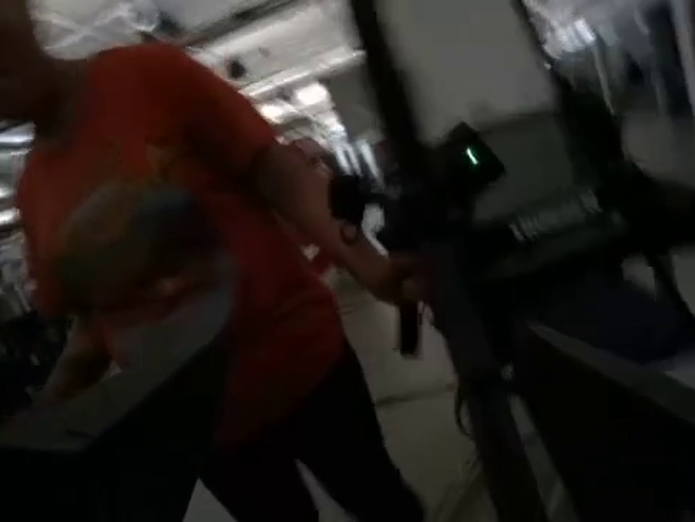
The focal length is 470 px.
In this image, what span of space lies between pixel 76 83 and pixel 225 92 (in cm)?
21.1

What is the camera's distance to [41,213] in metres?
0.67

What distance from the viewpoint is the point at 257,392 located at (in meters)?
0.74

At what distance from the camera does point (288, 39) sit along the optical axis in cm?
394.7

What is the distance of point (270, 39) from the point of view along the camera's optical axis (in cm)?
392.7

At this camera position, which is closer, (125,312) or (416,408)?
(125,312)

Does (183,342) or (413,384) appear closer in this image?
(183,342)

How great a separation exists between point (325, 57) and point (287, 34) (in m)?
0.36

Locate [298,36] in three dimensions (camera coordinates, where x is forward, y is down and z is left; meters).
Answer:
(3.950, -1.889, 0.411)

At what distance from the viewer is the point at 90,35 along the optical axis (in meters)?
3.49

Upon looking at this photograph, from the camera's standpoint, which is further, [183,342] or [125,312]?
[125,312]

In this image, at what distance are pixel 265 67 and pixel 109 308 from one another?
3.77 meters

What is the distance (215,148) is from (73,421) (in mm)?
666

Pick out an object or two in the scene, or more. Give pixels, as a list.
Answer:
- orange shirt [187, 218]

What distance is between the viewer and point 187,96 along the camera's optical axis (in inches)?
26.01

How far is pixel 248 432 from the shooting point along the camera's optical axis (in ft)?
2.49

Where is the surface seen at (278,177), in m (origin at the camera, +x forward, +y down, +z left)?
(0.677, -0.120, 0.100)

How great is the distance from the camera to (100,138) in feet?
2.11
